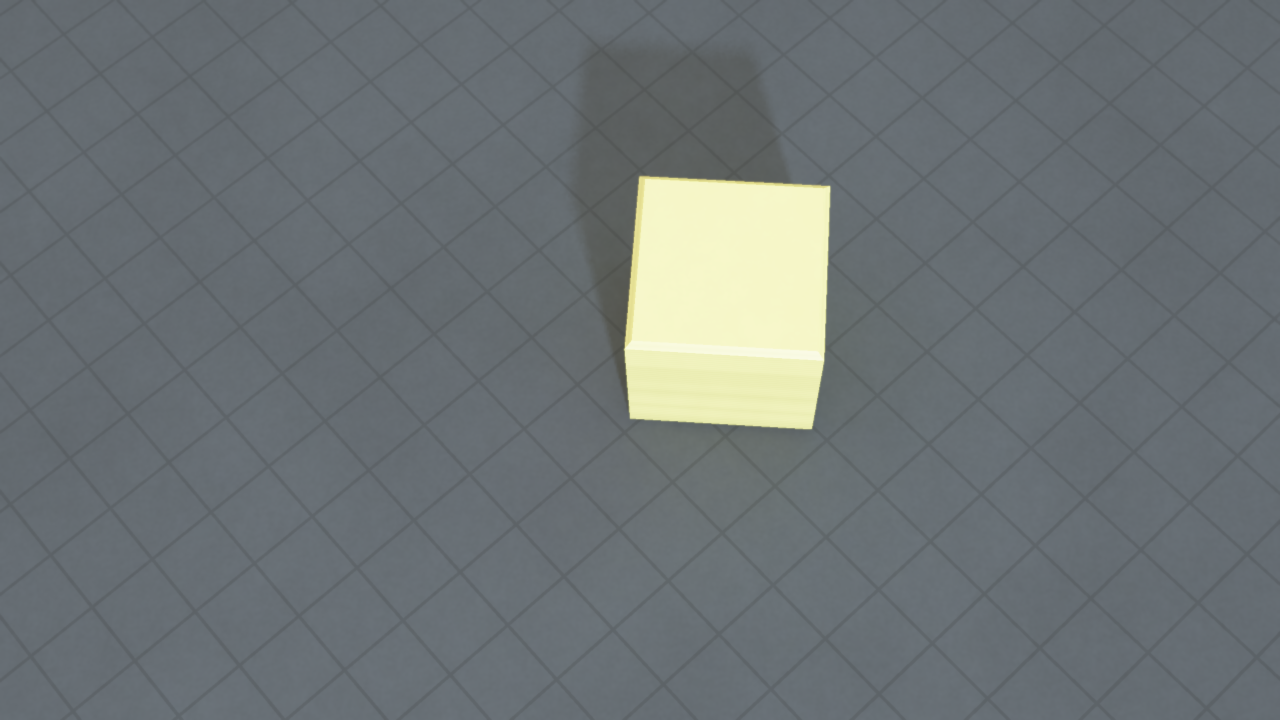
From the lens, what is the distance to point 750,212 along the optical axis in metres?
0.24

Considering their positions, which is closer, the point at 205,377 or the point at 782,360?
the point at 782,360

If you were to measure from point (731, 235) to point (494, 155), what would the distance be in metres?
0.06

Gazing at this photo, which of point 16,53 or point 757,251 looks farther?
point 16,53

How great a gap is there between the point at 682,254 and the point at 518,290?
3.8 cm

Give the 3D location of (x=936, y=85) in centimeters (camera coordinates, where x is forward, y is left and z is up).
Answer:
(28.2, -4.9, 4.5)

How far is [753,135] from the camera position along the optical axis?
0.28 m

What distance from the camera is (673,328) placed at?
23.5 centimetres

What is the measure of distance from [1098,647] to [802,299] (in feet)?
0.21

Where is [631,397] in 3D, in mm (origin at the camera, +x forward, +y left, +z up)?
(251, 1, -5)

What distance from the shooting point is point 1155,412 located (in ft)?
0.85

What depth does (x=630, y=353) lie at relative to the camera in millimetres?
237

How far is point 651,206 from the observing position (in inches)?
9.57

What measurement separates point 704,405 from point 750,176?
4.4 cm

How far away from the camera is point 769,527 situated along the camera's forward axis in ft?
0.83

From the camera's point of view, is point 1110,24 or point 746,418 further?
point 1110,24

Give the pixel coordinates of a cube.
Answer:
(727, 302)

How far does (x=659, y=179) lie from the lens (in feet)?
0.80
